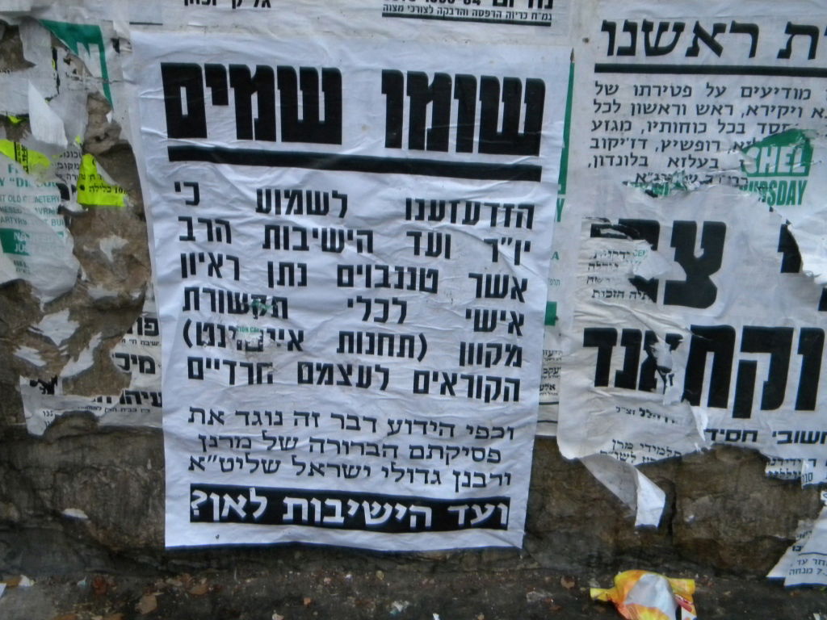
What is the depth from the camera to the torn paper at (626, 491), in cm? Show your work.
Edges: (594, 454), (657, 527)
Real span parallel to the image plane: about 12.9 cm
Apparent span = sqrt((657 - 594)^2 + (527 - 454)^2) = 96 px
Focal length: about 1120 px
Depth = focal length * real span / apparent span = 1120 * 12.9 / 96 = 150.5 cm
